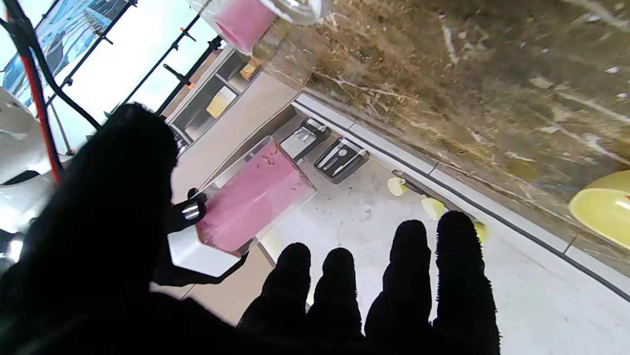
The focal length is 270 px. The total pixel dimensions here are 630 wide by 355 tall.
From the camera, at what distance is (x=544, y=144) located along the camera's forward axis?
0.253 meters

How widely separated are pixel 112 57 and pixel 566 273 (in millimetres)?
2696

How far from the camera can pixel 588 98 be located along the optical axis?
0.595 feet

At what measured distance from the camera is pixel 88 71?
6.549ft

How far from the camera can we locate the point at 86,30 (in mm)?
2037

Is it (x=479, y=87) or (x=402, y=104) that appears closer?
(x=479, y=87)

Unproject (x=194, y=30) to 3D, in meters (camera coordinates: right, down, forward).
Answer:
(-0.912, -1.110, 1.963)

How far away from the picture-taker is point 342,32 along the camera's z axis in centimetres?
31.1

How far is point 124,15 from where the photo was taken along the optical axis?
1984 millimetres

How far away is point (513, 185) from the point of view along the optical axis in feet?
1.213

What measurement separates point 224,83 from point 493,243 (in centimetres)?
100.8

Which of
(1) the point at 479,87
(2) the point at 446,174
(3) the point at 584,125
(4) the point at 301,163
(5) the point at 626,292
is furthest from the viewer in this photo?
(4) the point at 301,163

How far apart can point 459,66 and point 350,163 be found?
396 mm

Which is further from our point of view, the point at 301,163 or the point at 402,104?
the point at 301,163

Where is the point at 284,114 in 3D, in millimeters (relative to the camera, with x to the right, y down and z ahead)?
(-103, -204, 821)

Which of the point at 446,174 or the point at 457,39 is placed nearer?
the point at 457,39

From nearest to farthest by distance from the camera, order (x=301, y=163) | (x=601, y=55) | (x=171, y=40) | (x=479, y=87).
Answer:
(x=601, y=55) < (x=479, y=87) < (x=301, y=163) < (x=171, y=40)

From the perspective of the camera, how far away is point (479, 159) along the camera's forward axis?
37.1 cm

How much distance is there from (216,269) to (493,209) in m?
0.452

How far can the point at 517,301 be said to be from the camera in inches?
14.99

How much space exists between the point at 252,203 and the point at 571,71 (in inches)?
9.77

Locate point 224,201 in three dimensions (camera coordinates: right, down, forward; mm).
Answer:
(-83, 17, 239)

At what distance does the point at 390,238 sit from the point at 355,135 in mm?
275
